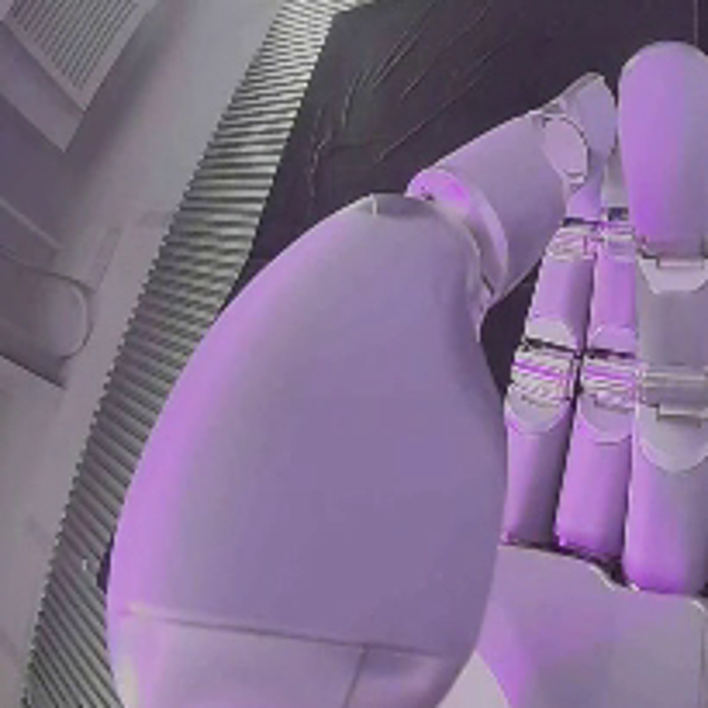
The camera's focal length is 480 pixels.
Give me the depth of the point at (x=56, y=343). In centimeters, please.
About 156.4 centimeters
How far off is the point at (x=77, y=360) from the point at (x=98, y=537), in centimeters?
About 54.8 centimeters
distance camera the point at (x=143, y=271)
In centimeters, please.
About 147.5 centimeters
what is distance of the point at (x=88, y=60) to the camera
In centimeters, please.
About 161.6 centimeters
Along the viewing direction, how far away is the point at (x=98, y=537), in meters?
About 1.192 meters
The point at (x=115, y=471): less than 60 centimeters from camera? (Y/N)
N
